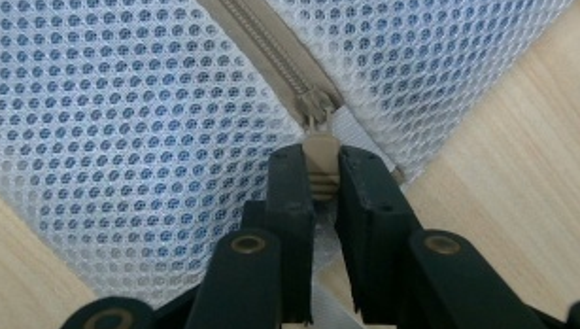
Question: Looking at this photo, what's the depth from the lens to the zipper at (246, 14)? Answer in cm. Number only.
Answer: 12.1

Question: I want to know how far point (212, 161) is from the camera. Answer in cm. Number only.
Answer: 10.1

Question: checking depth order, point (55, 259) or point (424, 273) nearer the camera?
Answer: point (424, 273)

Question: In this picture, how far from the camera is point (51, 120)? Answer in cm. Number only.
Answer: 9.5

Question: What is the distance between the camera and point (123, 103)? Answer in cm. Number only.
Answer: 9.7

